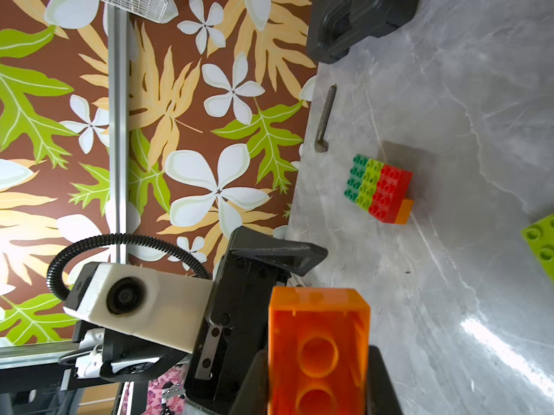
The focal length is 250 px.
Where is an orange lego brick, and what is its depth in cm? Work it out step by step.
Position in the image: (318, 320)
Endpoints: (268, 367), (366, 368)
Apparent size = √((366 - 268)² + (368 - 367)²) = 98 px
Real size ≈ 3.0 cm
Distance = focal length · real size / apparent size = 250 · 3.0 / 98 = 7.7 cm
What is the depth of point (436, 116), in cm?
29.9
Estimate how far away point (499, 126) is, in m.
0.238
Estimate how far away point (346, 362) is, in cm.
7.7
